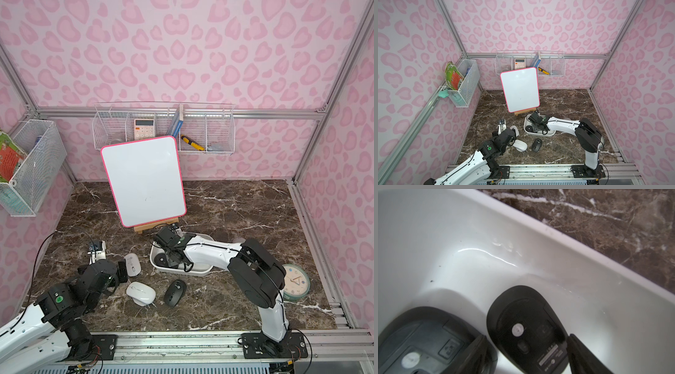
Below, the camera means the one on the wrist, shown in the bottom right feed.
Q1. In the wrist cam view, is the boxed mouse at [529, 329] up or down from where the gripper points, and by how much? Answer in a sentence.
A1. To bring the jaws onto the boxed mouse at [529, 329] vertically in the wrist view, the gripper should travel 0.9 cm up.

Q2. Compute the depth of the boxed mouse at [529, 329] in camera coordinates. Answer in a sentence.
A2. The boxed mouse at [529, 329] lies at roughly 9.4 cm from the camera.

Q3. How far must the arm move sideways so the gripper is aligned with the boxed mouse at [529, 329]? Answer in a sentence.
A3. Laterally, the boxed mouse at [529, 329] lies away from the gripper tips by 0.3 cm right.

